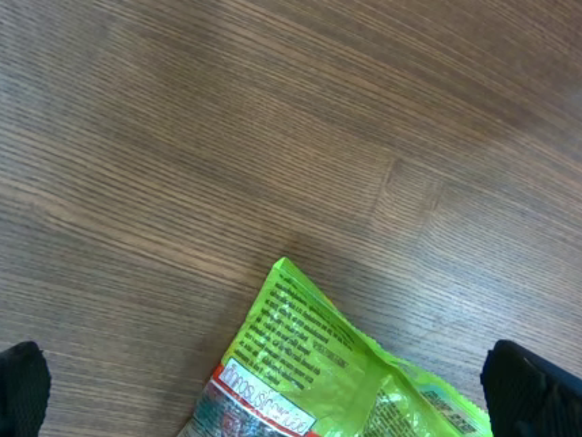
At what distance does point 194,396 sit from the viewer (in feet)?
0.752

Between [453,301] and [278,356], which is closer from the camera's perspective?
[278,356]

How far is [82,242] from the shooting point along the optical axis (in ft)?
0.668

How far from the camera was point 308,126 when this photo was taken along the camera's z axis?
0.235 m

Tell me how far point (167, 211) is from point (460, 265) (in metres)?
0.180

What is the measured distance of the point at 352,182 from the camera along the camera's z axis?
0.811 feet

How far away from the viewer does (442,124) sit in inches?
10.35

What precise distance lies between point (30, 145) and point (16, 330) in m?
0.086

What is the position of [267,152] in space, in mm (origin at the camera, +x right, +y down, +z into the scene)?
(-12, -34, 229)

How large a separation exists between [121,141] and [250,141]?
6.3 centimetres

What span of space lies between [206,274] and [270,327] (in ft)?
0.138

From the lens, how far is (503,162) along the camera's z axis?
28.0 cm

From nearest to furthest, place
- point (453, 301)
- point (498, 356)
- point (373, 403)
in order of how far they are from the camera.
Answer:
point (498, 356) < point (373, 403) < point (453, 301)

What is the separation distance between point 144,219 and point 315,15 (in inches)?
5.43

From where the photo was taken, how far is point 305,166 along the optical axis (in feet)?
0.778

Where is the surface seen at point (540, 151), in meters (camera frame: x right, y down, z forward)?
(0.160, -0.043, 0.289)

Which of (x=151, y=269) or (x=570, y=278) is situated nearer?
(x=151, y=269)

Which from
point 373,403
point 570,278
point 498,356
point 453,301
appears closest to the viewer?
point 498,356

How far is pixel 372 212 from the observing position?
0.831 feet

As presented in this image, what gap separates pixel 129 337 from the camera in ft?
0.706

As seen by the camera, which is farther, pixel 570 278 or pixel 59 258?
pixel 570 278

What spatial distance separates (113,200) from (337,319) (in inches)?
4.86

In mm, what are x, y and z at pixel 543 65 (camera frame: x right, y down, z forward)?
(159, -97, 283)
